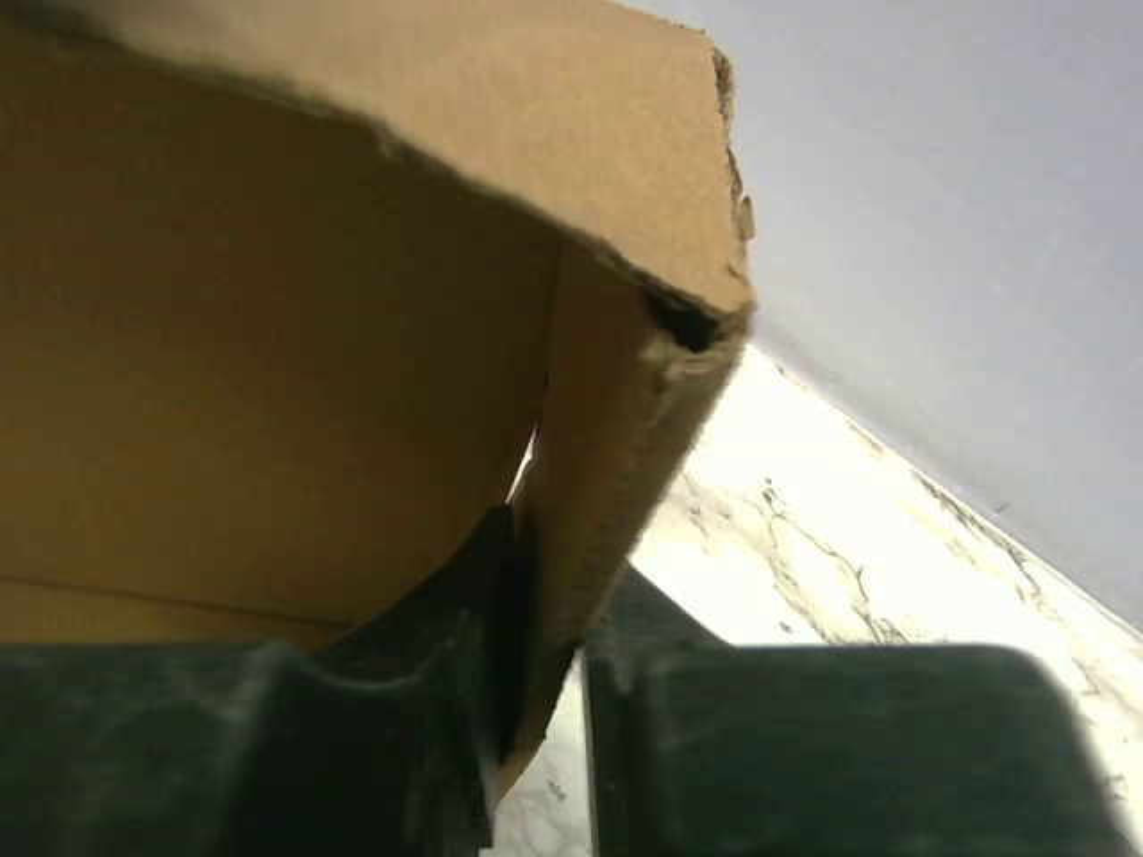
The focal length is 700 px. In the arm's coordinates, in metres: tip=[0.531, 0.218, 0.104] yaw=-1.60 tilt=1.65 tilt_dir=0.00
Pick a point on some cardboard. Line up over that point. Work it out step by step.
Cardboard: at (434, 277)
Going straight down, the gripper lands at: (463, 695)
Gap right in the image: about -0.034 m
Gap up in the image: about 0.010 m
Image right, in the arm's axes = (cos(yaw), sin(yaw)) = (cos(-1.60), sin(-1.60)) = (-0.029, -1.000)
Image up, in the arm's axes = (-sin(yaw), cos(yaw)) = (1.000, -0.029)
Move = gap right * image right + gap up * image up = -0.034 * (-0.029, -1.000) + 0.010 * (1.000, -0.029) = (0.011, 0.034) m
New position = tip + move = (0.531, 0.218) + (0.011, 0.034) = (0.542, 0.252) m
Length of the move = sqrt(0.011^2 + 0.034^2) = 0.036 m
Lined up before moving (within 0.02 m)? 0.036 >= 0.02, so no
